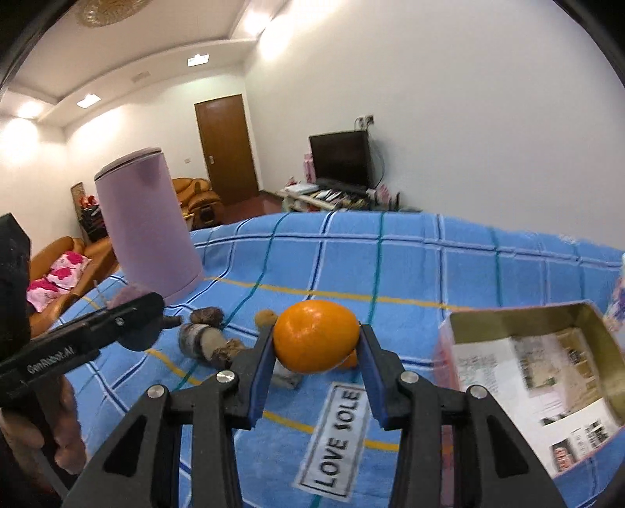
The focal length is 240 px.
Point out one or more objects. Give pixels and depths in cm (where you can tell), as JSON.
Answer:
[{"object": "small brown fruit", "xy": [266, 317], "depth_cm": 24.0}, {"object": "open pink tin box", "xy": [535, 387]}]

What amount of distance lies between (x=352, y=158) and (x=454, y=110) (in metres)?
0.872

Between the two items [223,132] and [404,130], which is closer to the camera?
[404,130]

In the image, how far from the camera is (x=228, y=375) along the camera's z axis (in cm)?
7.7

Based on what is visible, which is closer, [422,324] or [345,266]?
[422,324]

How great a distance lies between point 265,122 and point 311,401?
12.761 ft

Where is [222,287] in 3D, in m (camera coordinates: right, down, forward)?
(-0.134, 0.025, 0.327)

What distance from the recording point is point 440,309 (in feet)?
0.764

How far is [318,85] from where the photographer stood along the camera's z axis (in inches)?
70.40

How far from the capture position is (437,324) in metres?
0.217

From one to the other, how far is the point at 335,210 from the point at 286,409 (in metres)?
1.568

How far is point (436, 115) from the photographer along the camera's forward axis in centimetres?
104.4

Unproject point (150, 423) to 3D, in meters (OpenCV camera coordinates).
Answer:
(-0.050, 0.047, 0.048)

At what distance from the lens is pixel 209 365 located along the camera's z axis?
20.9 centimetres

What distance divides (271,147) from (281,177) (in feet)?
1.777

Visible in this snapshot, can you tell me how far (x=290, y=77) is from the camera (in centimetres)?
211.3

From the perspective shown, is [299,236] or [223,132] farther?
[223,132]

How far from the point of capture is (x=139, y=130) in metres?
2.739
